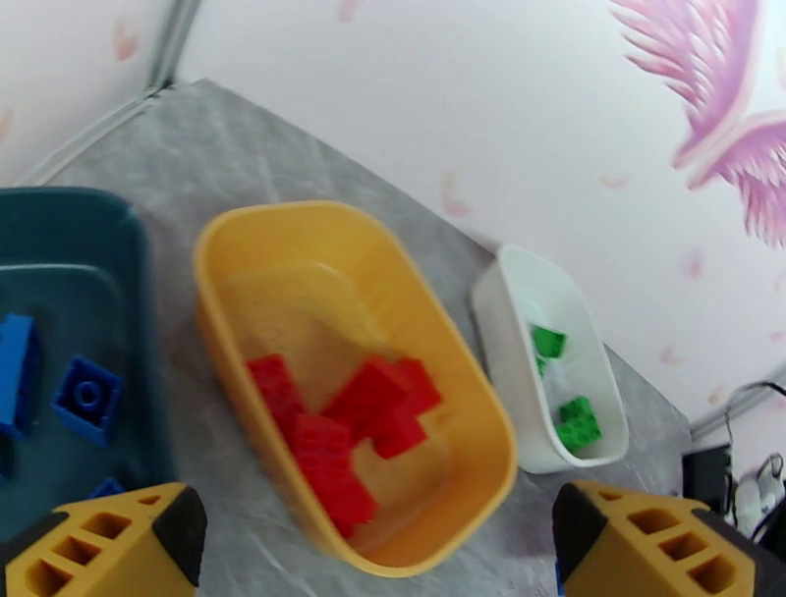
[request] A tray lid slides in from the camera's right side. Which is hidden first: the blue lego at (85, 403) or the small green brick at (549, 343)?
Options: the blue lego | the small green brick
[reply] the small green brick
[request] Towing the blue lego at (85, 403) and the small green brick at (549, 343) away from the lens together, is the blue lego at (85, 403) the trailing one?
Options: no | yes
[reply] yes
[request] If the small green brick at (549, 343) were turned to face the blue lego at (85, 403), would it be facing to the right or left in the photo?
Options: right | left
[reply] left
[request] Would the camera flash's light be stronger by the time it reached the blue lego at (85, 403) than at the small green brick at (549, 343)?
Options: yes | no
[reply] yes
